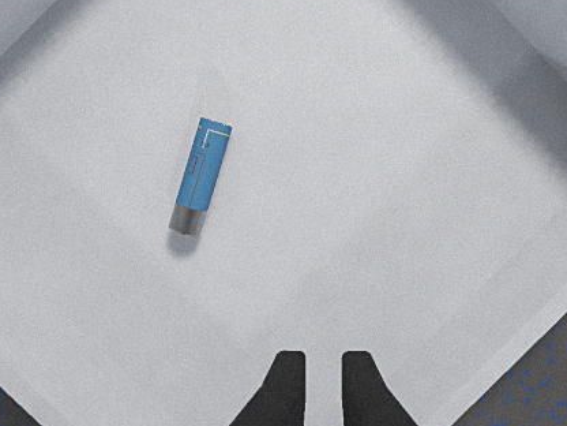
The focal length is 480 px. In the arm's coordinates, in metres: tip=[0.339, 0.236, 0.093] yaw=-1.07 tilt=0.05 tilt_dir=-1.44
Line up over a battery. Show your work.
Battery: pixel (199, 178)
Where the gripper would land: (315, 291)
Offset right in the image ≈ -0.050 m
Offset up in the image ≈ 0.052 m
Image right, in the arm's axes = (cos(yaw), sin(yaw)) = (cos(-1.07), sin(-1.07)) = (0.480, -0.877)
Image up, in the arm's axes = (-sin(yaw), cos(yaw)) = (0.877, 0.480)
Move = offset right × image right + offset up × image up = -0.050 × (0.480, -0.877) + 0.052 × (0.877, 0.480) = (0.022, 0.069) m
Target = tip + move = (0.339, 0.236) + (0.022, 0.069) = (0.361, 0.305) m
Distance to move = √(0.022² + 0.069²) = 0.072 m
Lined up already (within 0.02 m)? 0.072 ≥ 0.02, so no
